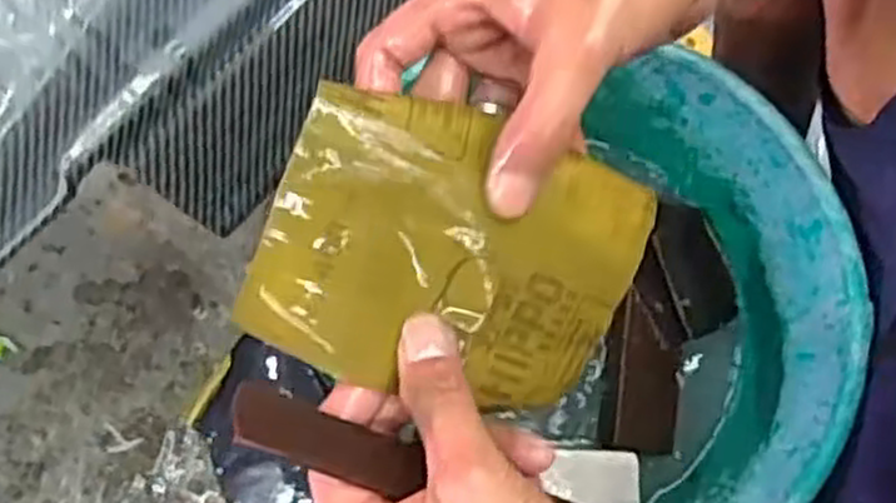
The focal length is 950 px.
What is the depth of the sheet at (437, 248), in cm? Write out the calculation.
Opposite edges: (276, 193), (612, 319)
Physical size ≈ 13.0 cm
Apparent size = √((612 - 276)² + (319 - 193)²) = 359 px
Depth = focal length · physical size / apparent size = 950 · 13.0 / 359 = 34.4 cm
